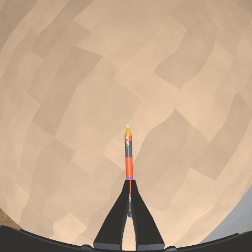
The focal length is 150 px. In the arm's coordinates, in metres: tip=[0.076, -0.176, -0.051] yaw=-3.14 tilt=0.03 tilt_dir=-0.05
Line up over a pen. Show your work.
Pen: pixel (128, 161)
Where the gripper would land: (131, 168)
Gap right in the image ≈ -0.003 m
Gap up in the image ≈ 0.009 m
Image right, in the arm's axes = (cos(yaw), sin(yaw)) = (cos(-3.14), sin(-3.14)) = (-1.000, -0.002)
Image up, in the arm's axes = (-sin(yaw), cos(yaw)) = (0.002, -1.000)
Move = gap right × image right + gap up × image up = -0.003 × (-1.000, -0.002) + 0.009 × (0.002, -1.000) = (0.003, -0.009) m
Goal = tip + move = (0.076, -0.176) + (0.003, -0.009) = (0.079, -0.185) m
Distance to move = √(0.003² + (-0.009)²) = 0.009 m
Lined up to begin with (within 0.02 m)? 0.009 < 0.02, so yes
